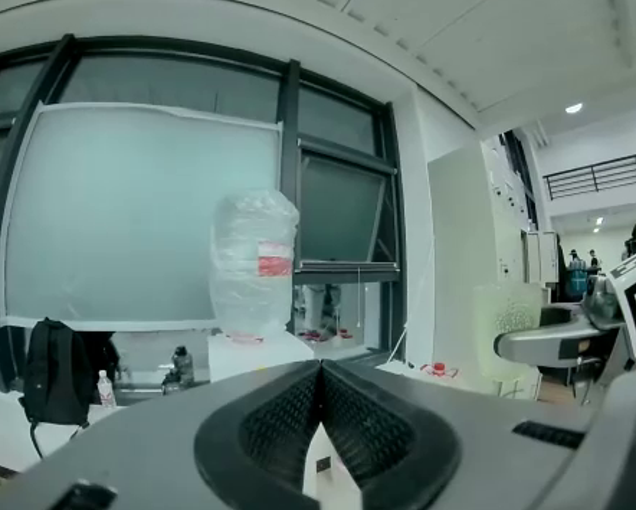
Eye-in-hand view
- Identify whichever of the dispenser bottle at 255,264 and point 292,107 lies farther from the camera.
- Point 292,107
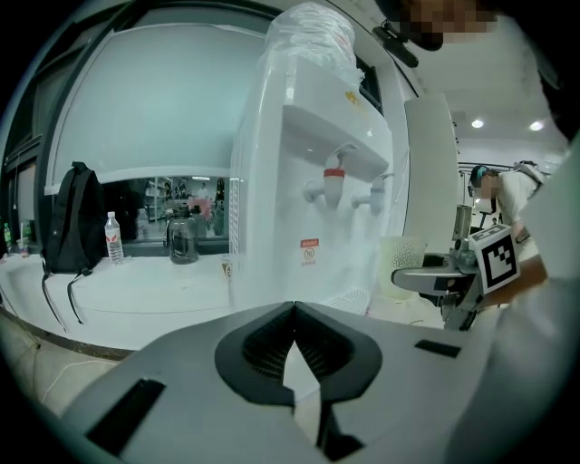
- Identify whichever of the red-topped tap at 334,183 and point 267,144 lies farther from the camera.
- The red-topped tap at 334,183
